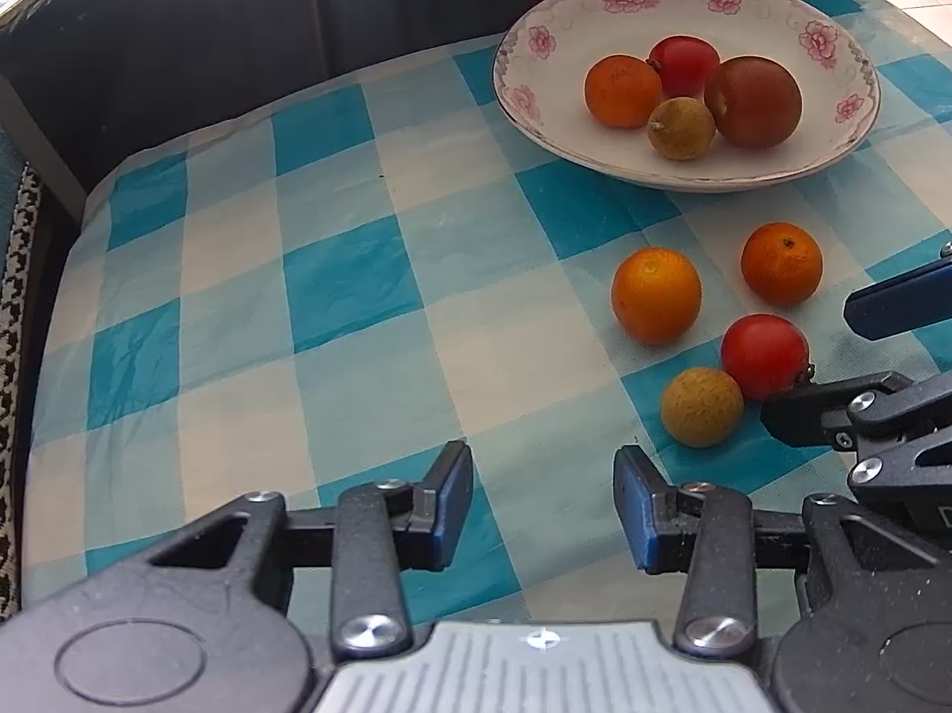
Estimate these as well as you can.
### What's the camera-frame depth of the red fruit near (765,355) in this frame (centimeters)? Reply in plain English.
The red fruit near (765,355) appears at a camera distance of 17.5 centimeters.

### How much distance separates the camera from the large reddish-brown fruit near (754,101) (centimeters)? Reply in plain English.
The large reddish-brown fruit near (754,101) lies at roughly 21.8 centimeters from the camera.

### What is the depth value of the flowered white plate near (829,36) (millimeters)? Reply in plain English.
The depth of the flowered white plate near (829,36) is 251 millimeters.

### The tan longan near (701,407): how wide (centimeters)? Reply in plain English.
The width across the tan longan near (701,407) works out to 2.6 centimeters.

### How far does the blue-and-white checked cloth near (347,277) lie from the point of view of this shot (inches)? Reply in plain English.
From where the picture was taken, the blue-and-white checked cloth near (347,277) is about 9.3 inches away.

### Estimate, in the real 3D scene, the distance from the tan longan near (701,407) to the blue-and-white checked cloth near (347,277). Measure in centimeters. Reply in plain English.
The distance of the tan longan near (701,407) from the blue-and-white checked cloth near (347,277) is about 15.0 centimeters.

